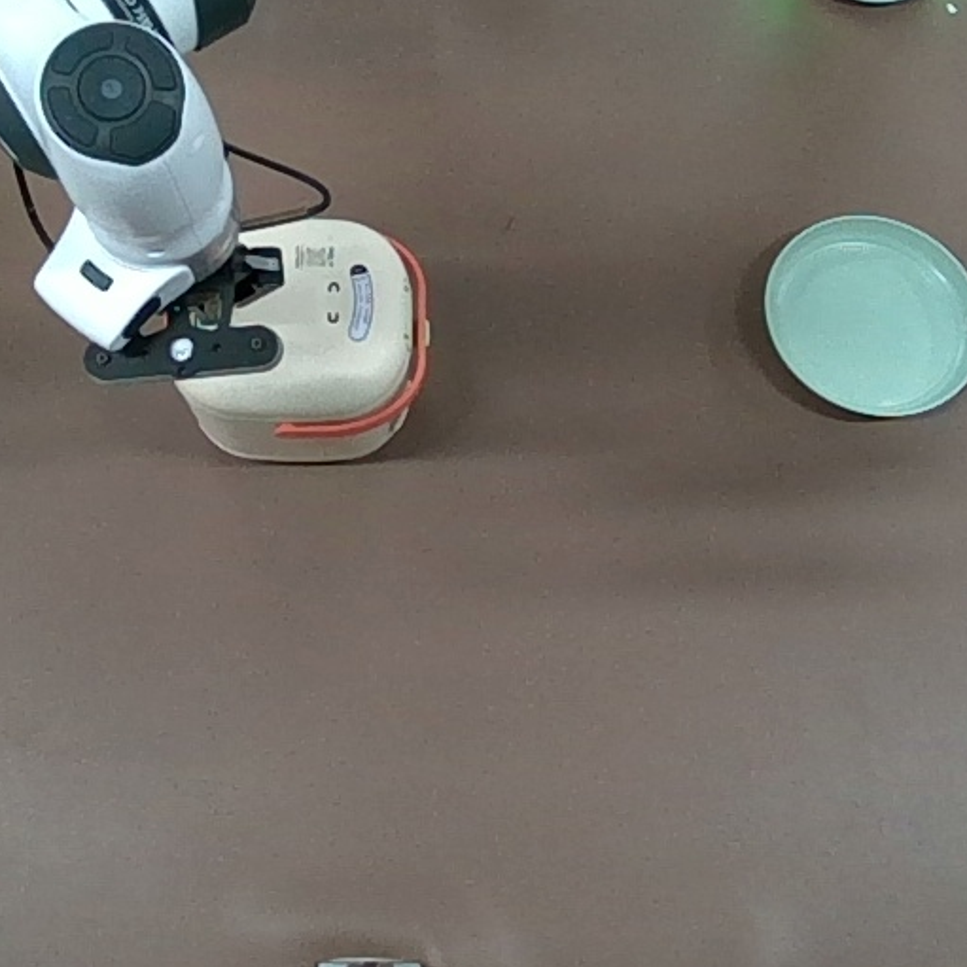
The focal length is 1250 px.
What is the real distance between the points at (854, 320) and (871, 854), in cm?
46.3
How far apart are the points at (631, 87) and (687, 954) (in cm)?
79.3
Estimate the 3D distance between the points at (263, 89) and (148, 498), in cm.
43.0
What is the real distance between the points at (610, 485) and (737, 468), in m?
0.114
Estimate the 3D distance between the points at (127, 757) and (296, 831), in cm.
15.2
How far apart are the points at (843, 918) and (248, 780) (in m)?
0.480
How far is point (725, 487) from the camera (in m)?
1.099
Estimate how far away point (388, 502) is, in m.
1.102
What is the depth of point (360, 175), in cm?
122.4
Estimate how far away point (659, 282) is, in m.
1.174
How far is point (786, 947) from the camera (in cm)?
96.7
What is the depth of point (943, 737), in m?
1.023
